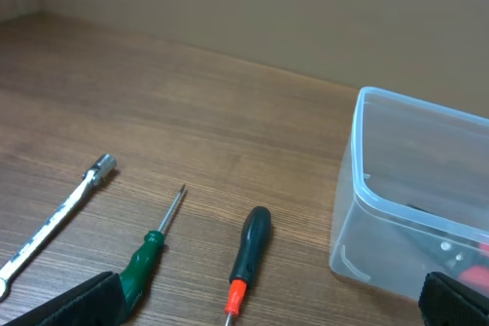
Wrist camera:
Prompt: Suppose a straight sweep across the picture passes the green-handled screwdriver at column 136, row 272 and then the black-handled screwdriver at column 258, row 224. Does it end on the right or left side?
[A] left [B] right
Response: B

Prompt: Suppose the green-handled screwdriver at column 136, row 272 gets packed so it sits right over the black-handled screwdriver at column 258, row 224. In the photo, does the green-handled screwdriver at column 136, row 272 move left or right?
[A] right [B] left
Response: A

